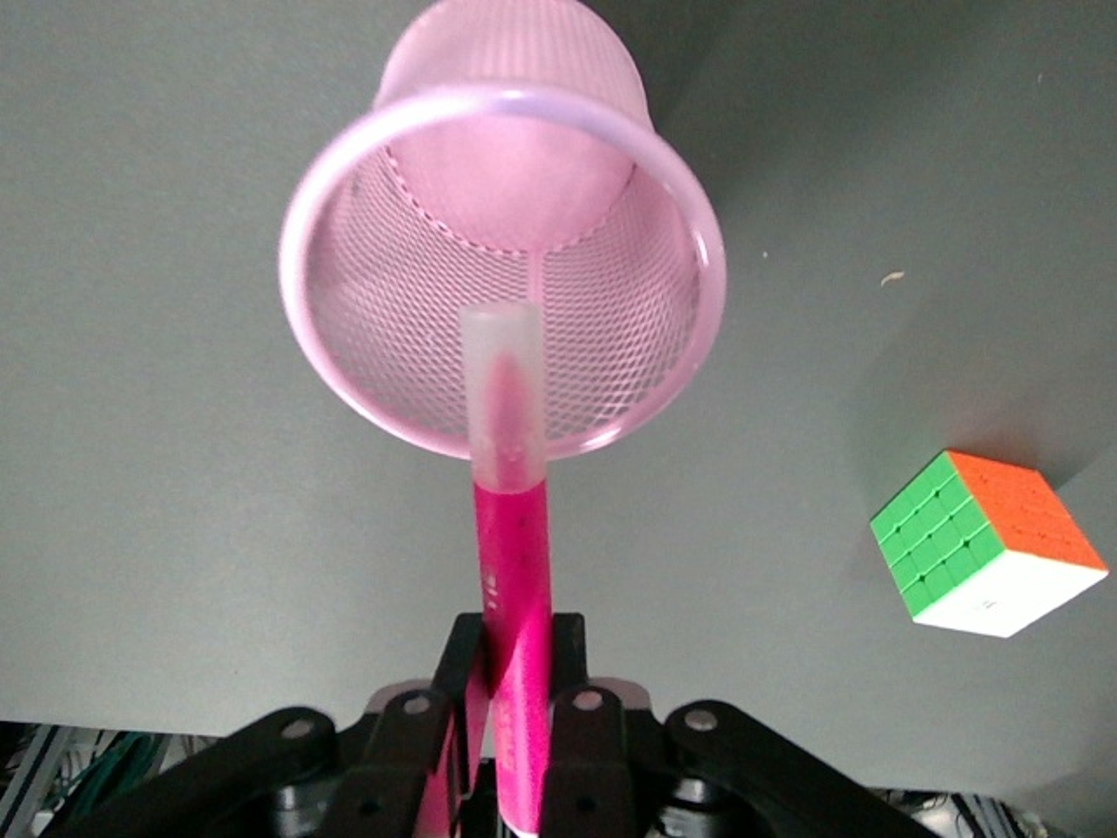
Q: How wide does the hand have to open to take the colour-faced puzzle cube at pixel 983,549? Answer in centimeters. Roughly is fine. Just the number.
A: 8
Q: What is the distance between the camera and the colour-faced puzzle cube at pixel 983,549? Answer in centimeters. Roughly is fine. Just the number.
A: 29
Q: How far from the camera would you say the pink marker at pixel 501,332 is? Answer in centimeters. Roughly is fine. Just the number.
A: 12
